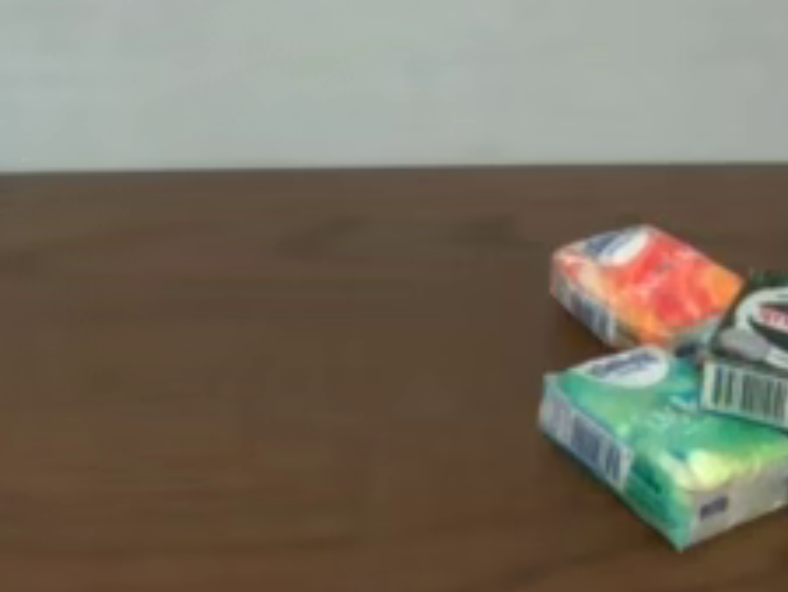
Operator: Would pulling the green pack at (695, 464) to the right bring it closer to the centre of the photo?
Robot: No.
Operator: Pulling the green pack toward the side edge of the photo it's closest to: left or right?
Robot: Right.
